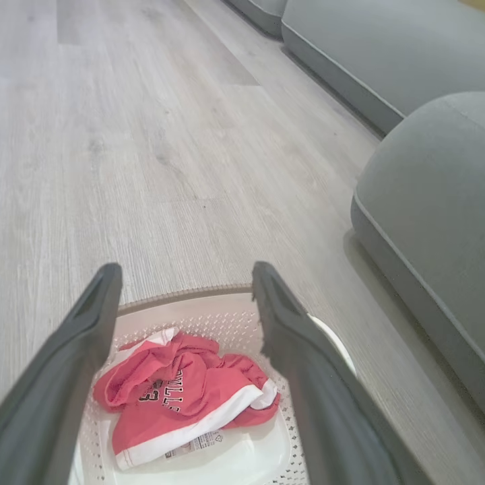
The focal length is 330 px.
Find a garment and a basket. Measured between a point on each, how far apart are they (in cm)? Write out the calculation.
Garment: pixel (182, 391), depth ≈ 41.9 cm
Basket: pixel (254, 455), depth ≈ 43.3 cm
Offset across the image ≈ 13.5 cm
Depth offset = 43.3 - 41.9 = 1.4 cm
Straight-line distance = √(offset across the image² + depth offset²) = √(13.5² + 1.4²) = 13.6 cm
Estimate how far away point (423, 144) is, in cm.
52.5
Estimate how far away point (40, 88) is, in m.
1.023
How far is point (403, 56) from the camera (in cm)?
99.5
